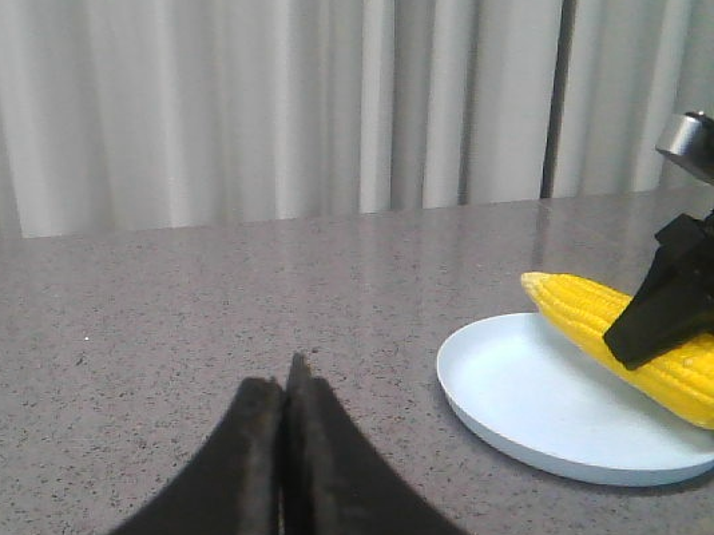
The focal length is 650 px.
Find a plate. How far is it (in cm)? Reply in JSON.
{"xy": [531, 395], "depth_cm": 44.0}
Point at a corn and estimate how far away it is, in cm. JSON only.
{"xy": [582, 305], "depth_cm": 44.5}
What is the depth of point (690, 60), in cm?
84.6
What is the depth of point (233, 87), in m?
0.774
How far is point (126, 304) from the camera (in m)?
0.601
